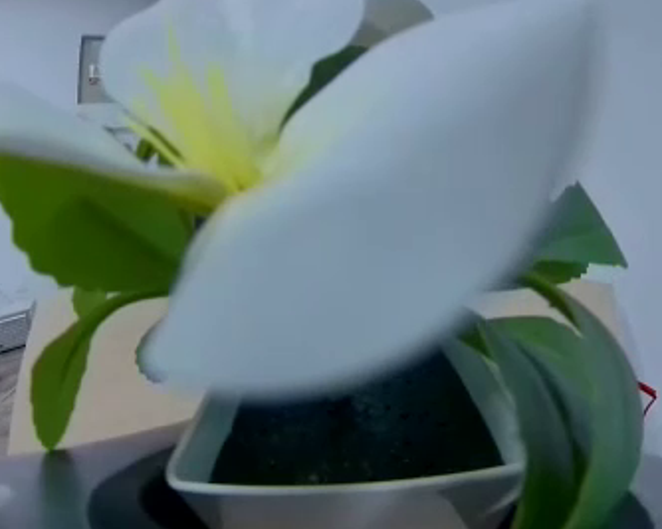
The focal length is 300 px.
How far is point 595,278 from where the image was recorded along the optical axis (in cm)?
58.8

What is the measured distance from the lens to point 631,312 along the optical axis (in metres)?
0.53

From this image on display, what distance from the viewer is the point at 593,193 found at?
570 millimetres

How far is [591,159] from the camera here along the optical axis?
1.833 ft

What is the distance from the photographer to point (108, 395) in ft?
0.93

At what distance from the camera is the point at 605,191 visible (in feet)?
1.80

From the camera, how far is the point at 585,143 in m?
0.56

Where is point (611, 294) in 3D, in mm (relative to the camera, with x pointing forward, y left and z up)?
(505, -622, -61)

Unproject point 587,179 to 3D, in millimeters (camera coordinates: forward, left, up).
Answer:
(575, -624, 218)

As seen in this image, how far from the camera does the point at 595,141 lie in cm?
54.1

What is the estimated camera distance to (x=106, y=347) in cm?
37.6
